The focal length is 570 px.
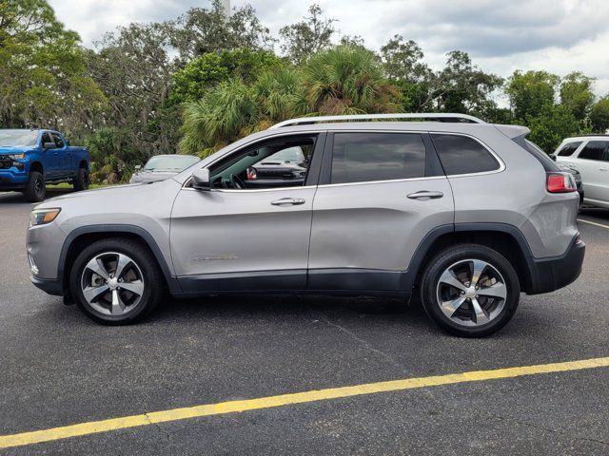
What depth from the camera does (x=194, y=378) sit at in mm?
3781

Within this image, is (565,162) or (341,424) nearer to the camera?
(341,424)

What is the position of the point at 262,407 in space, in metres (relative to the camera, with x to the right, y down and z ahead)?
(-0.25, 1.06, 3.38)

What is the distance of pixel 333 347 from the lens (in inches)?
171

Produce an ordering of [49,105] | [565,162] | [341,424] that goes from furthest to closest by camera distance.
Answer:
[49,105] → [565,162] → [341,424]

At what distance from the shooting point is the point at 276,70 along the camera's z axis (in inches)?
758

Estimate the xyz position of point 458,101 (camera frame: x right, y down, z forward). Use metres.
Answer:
(12.66, -10.47, 47.00)

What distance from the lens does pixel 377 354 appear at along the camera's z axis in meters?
4.19

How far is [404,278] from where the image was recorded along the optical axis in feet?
14.9

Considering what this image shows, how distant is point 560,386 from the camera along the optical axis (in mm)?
3645

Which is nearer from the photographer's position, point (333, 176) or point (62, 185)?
point (333, 176)

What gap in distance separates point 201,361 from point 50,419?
1.10 m

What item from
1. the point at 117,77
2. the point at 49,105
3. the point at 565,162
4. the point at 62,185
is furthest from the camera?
the point at 117,77

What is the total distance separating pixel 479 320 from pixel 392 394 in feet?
4.32

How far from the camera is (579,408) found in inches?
131

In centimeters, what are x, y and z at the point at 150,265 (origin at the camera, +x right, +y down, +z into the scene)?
(-127, 31, 473)

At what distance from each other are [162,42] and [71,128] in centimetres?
1047

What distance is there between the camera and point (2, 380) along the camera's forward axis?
375cm

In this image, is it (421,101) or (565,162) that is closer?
(565,162)

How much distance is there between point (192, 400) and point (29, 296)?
3.22m

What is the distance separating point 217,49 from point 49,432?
134 ft

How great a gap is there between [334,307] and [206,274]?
1362 mm

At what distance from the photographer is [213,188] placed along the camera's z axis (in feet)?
15.8
